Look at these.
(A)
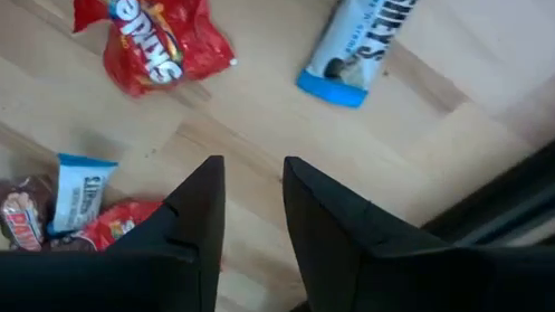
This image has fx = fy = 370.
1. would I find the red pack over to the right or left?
left
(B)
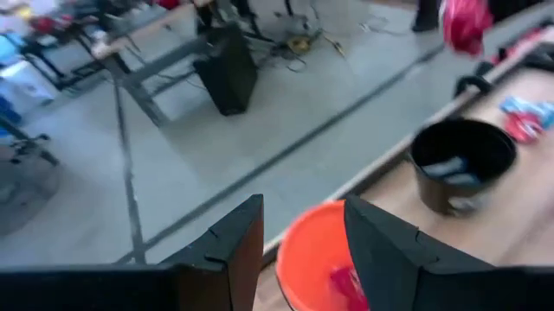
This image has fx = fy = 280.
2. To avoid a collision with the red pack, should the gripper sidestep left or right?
left
